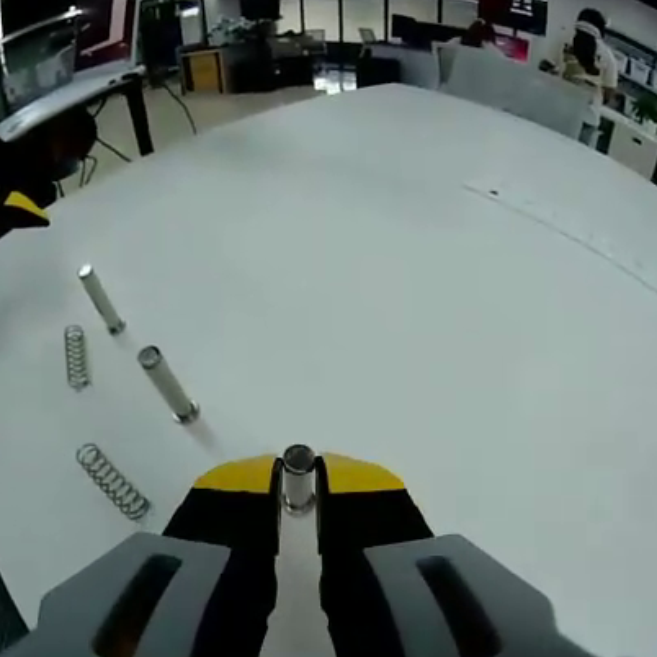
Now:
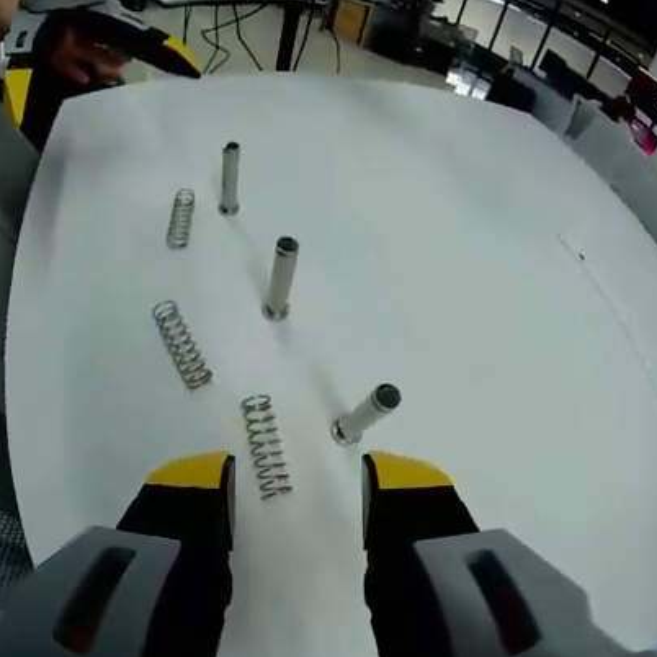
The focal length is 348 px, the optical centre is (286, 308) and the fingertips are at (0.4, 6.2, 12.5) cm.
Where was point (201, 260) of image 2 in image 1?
[107, 390]
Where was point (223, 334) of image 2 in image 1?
[147, 456]
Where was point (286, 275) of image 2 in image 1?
[169, 382]
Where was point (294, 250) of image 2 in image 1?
[160, 358]
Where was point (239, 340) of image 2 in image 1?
[163, 457]
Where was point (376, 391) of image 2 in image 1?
[285, 456]
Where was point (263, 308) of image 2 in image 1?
[176, 415]
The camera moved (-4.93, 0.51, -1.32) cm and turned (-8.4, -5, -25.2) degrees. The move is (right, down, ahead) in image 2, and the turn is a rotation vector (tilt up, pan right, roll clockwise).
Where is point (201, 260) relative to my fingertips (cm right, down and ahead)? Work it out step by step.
In image 1: (107, 390)
Lens distortion: too large to triangulate
Depth by eye ≈ 22.9 cm
Right of the camera = (x - centre x) · depth / focal length = (201 - 286) · 22.9 / 348 = -5.6 cm
Down from the camera = (y - centre y) · depth / focal length = (260 - 308) · 22.9 / 348 = -3.2 cm
Offset = (right, down, depth) - fingertips = (-5.6, -3.2, 22.9) - (0.4, 6.2, 12.5) = (-6.0, -9.4, 10.4) cm
Between the fingers? no
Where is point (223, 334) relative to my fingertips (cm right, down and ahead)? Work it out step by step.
In image 1: (147, 456)
Lens distortion: too large to triangulate
Depth by eye ≈ 19.9 cm
Right of the camera = (x - centre x) · depth / focal length = (223 - 286) · 19.9 / 348 = -3.6 cm
Down from the camera = (y - centre y) · depth / focal length = (334 - 308) · 19.9 / 348 = 1.5 cm
Offset = (right, down, depth) - fingertips = (-3.6, 1.5, 19.9) - (0.4, 6.2, 12.5) = (-4.0, -4.7, 7.4) cm
Between the fingers? no
